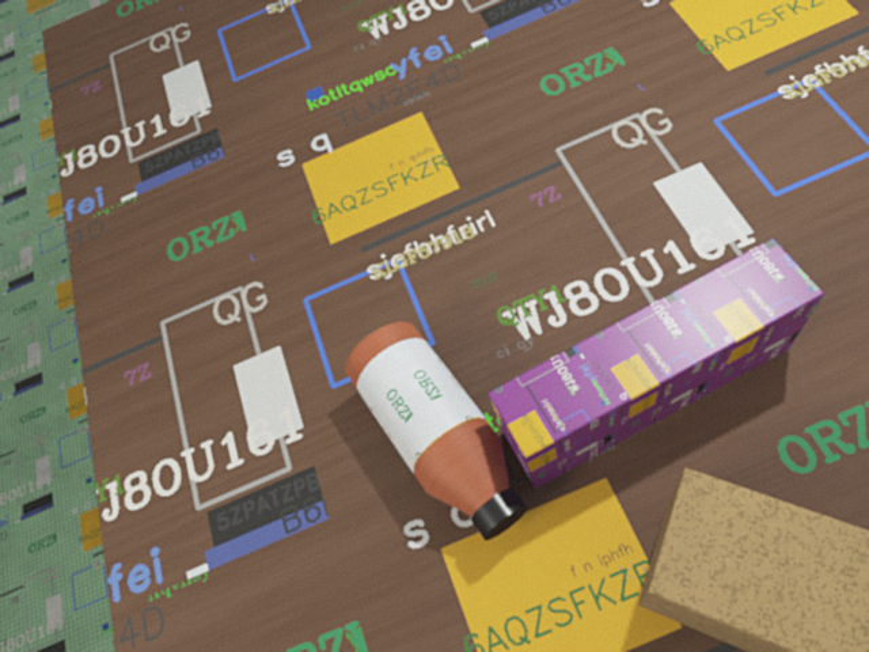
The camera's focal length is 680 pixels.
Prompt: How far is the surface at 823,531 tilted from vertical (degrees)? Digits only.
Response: 90

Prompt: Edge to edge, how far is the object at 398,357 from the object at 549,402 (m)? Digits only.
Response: 0.005

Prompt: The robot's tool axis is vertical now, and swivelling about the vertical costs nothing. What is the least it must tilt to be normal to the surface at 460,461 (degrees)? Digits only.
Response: 27

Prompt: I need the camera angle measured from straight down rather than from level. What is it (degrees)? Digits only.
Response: 28

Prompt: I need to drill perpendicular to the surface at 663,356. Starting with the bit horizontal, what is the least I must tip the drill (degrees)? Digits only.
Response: 90

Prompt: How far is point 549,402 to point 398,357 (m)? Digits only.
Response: 0.099

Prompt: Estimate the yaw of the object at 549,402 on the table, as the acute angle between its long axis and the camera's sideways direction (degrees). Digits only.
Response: 26

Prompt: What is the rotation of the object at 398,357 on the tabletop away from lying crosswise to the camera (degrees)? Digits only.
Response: 56

